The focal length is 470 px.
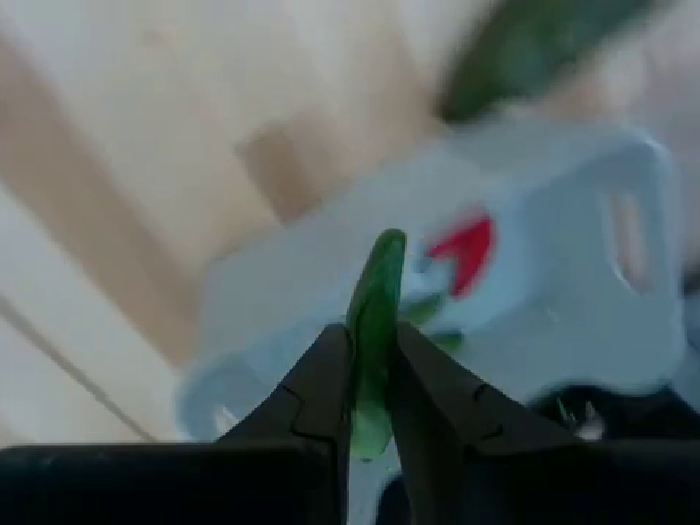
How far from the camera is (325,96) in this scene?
0.204 metres

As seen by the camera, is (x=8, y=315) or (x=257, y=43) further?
(x=8, y=315)

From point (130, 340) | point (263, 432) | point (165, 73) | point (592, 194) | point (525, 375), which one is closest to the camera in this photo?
point (263, 432)

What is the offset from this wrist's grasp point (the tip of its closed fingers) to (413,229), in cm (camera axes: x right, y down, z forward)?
(1.7, -3.0, 5.1)

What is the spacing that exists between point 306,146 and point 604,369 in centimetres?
18.4

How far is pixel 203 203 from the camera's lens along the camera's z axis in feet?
0.689

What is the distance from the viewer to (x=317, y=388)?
72mm

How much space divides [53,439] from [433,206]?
0.781ft

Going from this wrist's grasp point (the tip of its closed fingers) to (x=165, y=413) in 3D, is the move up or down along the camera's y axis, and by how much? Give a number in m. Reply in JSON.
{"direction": "down", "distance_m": 0.066}

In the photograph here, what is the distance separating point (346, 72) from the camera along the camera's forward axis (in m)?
0.201

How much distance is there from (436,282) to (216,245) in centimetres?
12.1

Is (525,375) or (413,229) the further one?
(525,375)

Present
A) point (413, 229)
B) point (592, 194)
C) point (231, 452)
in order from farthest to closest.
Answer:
point (592, 194), point (413, 229), point (231, 452)

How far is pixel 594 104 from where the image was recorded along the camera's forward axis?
0.798 feet

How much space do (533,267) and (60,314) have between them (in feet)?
0.819

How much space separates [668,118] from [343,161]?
0.585ft

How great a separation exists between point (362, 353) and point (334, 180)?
0.136m

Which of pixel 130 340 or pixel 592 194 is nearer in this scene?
pixel 592 194

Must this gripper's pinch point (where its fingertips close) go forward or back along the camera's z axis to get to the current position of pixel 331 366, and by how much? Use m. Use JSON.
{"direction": "back", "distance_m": 0.029}

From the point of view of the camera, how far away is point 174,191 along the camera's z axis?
204 millimetres

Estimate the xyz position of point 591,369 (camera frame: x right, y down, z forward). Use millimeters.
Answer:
(123, 55, 248)

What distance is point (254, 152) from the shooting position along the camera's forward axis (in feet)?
0.675

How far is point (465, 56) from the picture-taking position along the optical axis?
207 millimetres

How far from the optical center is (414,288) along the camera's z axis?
26.2 cm

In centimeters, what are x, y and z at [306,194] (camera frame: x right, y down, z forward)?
(-2.1, -3.2, 22.2)

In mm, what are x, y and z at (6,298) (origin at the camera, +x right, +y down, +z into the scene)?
(-156, 16, 204)

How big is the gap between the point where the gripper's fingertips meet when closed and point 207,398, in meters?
0.103
